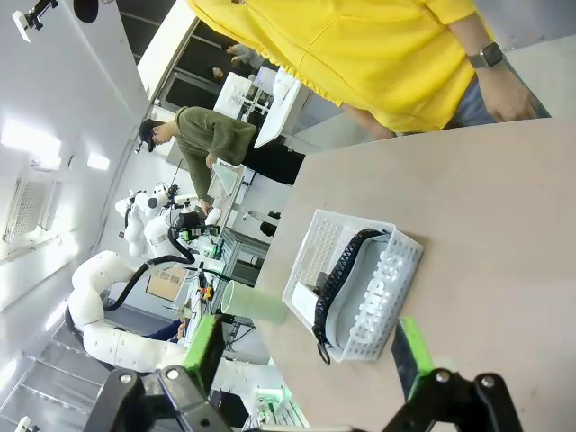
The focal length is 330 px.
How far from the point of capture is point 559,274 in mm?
221

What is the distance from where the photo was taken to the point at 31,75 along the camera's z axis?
5.415 ft

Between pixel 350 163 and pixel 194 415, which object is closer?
pixel 194 415

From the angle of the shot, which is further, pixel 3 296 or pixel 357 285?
pixel 3 296

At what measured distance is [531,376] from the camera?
0.211 metres

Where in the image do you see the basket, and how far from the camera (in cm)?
(315, 247), 57.7 cm

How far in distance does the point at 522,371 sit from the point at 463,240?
0.169 meters

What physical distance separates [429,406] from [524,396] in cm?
24.6

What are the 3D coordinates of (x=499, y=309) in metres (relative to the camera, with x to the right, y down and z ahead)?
(0.220, 0.084, 0.274)

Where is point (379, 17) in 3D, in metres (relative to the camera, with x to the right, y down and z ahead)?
(0.143, -0.306, 0.398)

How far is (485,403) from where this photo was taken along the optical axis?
0.241 feet

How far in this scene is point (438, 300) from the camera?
35.2 centimetres

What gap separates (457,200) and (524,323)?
0.178 metres

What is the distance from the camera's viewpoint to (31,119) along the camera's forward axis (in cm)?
183.6

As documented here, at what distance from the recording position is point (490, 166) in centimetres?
32.8

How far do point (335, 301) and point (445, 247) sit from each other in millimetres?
153

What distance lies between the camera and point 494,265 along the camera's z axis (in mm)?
294

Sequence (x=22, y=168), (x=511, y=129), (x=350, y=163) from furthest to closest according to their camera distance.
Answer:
(x=22, y=168)
(x=350, y=163)
(x=511, y=129)
